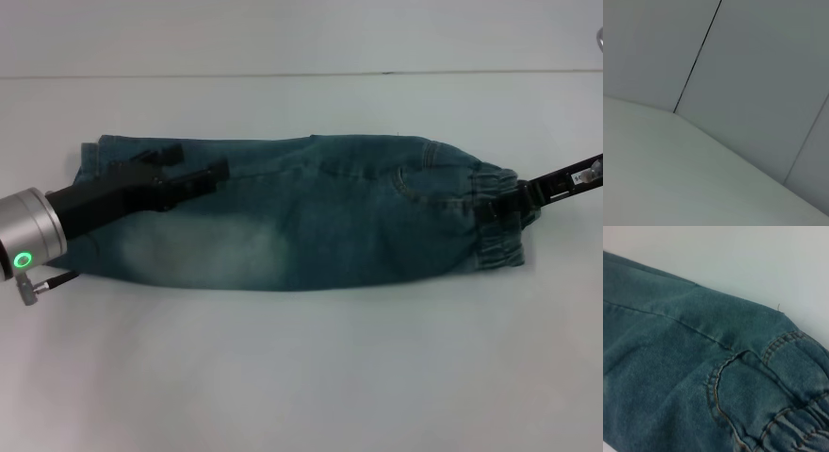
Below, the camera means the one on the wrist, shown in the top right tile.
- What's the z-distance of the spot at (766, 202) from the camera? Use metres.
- I'd say 0.803 m.
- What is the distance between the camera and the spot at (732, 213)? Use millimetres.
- I'd say 678 mm.
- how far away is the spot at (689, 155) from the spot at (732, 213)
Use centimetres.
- The distance is about 23.3 cm.
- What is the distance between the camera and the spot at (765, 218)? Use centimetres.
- Depth: 71.8 cm.
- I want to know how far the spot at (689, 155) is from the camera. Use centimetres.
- Estimated at 88.7 cm.
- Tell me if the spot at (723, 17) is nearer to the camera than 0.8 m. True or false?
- False
